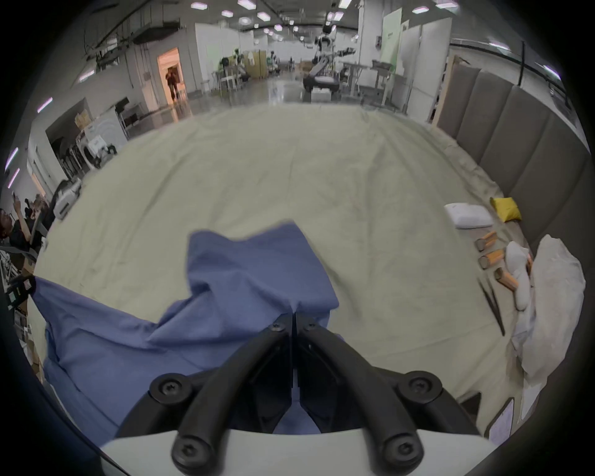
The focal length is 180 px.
Quick one: the point at (331, 287) nearer the lens than the point at (285, 150)? Reply YES or NO.
YES
hey which is further back, the point at (426, 201) or the point at (386, 364)
the point at (426, 201)
So how far away from us is the point at (318, 140) in this picture? Report lengths in inches. A rough figure will do.
13 in
I'm trying to figure out if the point at (442, 311) or the point at (313, 101) is closer to the camera. Which?
the point at (442, 311)
Kindly provide the distance between the point at (386, 364) and the point at (285, 150). Report lengths in inches. A rough figure will do.
14 in
